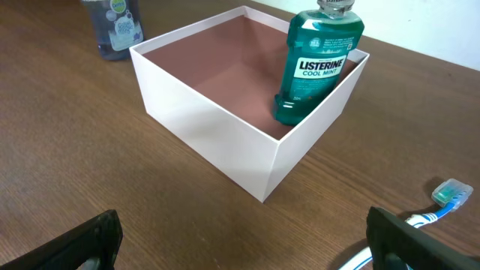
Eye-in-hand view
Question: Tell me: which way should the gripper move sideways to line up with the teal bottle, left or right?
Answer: right

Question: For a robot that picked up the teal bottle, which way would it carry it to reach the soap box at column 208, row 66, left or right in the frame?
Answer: left

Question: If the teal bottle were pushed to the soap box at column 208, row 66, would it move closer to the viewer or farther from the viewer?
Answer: farther

